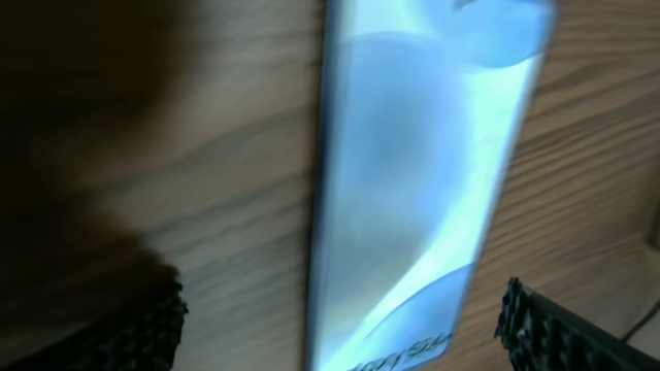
(1) How far ahead of the fingertips is the phone at 434,60, measured along the gripper's pointing direction?
Solution: Still 28 mm.
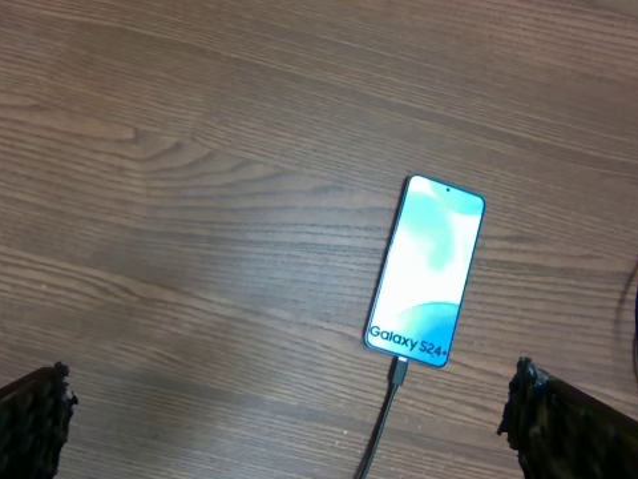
(2) How far ahead of the fingertips is the phone at 411,327, measured along the gripper's pointing direction?
Solution: Still 226 mm.
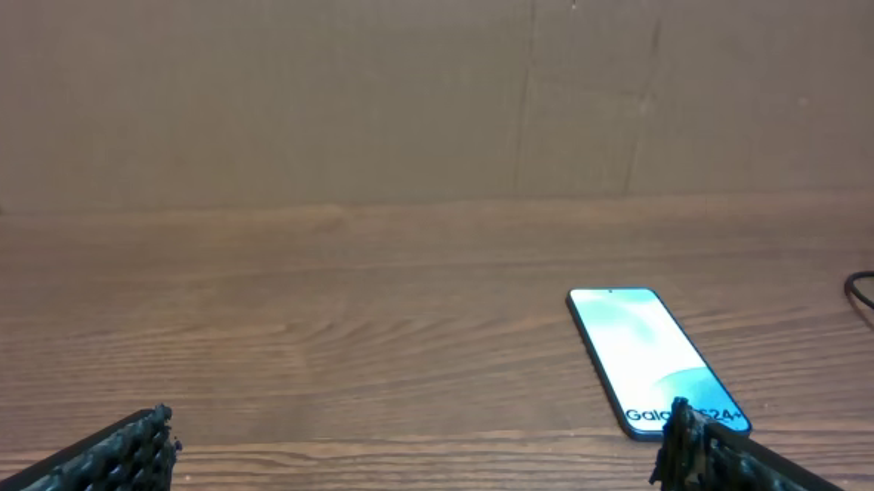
(3) How far ahead of the fingertips is the phone at 652,368, measured along the gripper's pointing direction?
Solution: Still 199 mm.
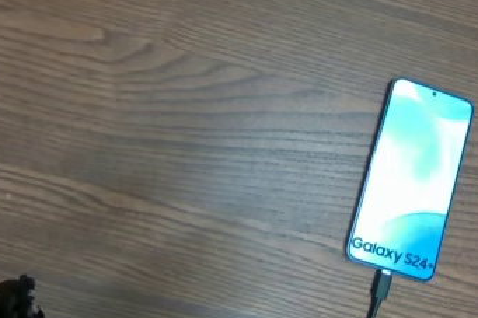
(4) How far ahead of the fingertips is the phone at 395,237, measured along the gripper's pointing direction?
Solution: Still 227 mm.
